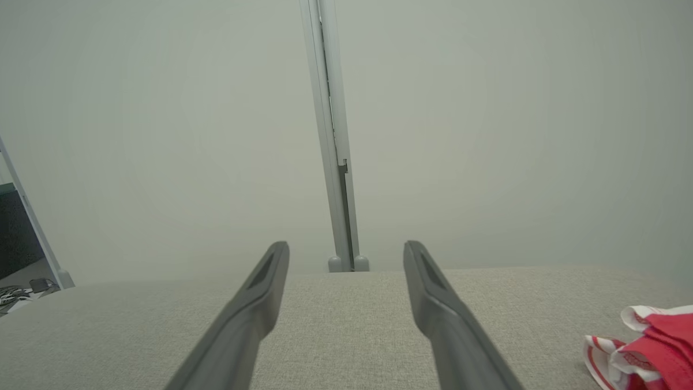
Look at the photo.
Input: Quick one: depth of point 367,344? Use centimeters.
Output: 27.1 centimeters.
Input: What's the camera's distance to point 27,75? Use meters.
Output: 0.754 meters.
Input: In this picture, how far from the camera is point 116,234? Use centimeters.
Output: 85.4 centimeters.
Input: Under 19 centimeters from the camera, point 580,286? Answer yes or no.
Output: No.
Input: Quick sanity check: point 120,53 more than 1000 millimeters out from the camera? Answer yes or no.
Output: No.
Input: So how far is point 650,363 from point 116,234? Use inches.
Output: 44.8 inches.
